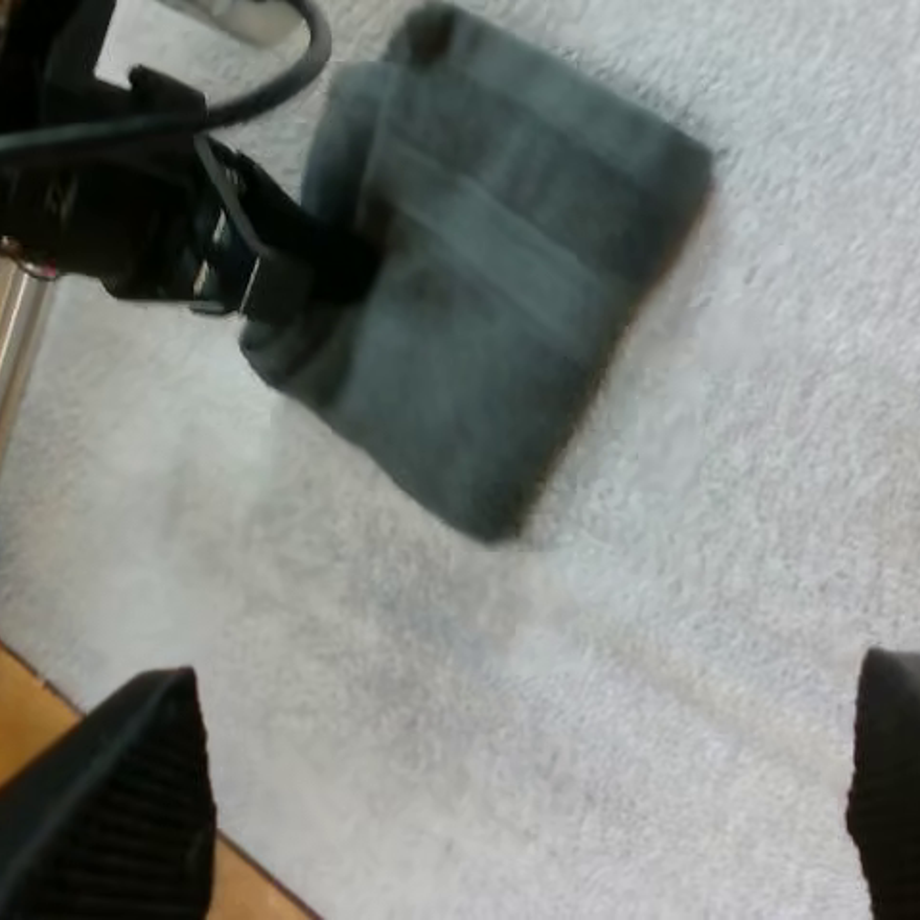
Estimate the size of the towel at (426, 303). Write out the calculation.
Physical size: about 15.9 cm
Opposite edges: (349, 440), (563, 64)
Apparent size = sqrt((563 - 349)^2 + (440 - 64)^2) = 433 px
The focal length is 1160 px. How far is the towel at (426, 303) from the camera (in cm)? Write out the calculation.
Depth = focal length * physical size / apparent size = 1160 * 15.9 / 433 = 42.6 cm
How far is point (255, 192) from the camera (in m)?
0.396
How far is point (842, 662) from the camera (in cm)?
33.0
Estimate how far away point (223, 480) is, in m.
0.497
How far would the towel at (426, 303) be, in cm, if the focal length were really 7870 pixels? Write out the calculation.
Depth = focal length * physical size / apparent size = 7870 * 15.9 / 433 = 289.0 cm
